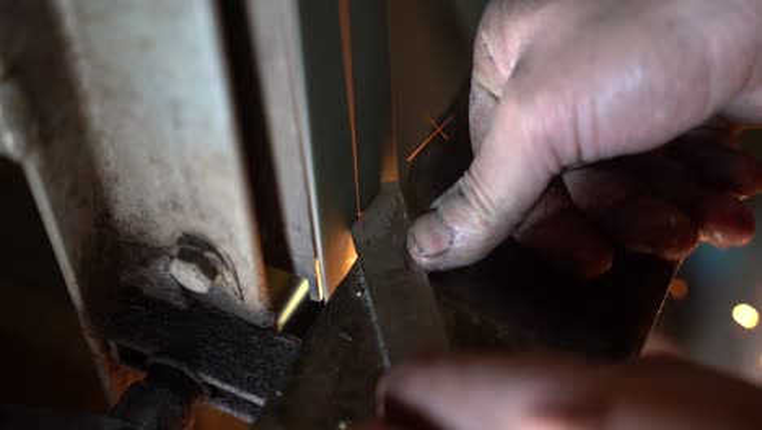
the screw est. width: 1.3 cm
